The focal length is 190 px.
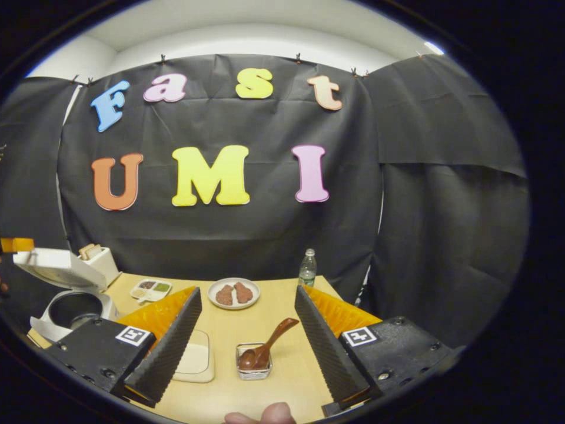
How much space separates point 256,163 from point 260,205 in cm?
22.6

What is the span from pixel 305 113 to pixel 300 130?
127 mm

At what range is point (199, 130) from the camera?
763 mm

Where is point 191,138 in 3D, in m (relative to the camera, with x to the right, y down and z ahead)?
(-0.412, -0.403, 0.757)

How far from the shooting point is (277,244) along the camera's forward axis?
2.933 feet

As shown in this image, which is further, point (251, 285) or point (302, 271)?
point (251, 285)

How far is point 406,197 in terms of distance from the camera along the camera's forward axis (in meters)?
0.816

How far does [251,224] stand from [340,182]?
523 mm

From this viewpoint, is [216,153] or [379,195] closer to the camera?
[216,153]

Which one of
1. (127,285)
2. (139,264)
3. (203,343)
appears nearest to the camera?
(203,343)

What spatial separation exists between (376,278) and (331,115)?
3.522ft

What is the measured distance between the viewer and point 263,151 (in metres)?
0.857

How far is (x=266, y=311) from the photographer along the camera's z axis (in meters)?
0.561

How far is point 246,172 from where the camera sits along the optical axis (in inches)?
33.26

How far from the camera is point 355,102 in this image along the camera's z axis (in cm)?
94.9

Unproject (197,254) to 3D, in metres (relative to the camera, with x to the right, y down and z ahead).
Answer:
(-0.391, 0.225, 0.800)

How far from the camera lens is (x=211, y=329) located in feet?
1.446

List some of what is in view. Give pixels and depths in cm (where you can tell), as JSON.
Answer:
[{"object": "small chopstick holder", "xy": [253, 368]}, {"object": "wooden spoon", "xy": [282, 328], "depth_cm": 31.5}, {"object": "white rice cooker", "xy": [69, 308]}]
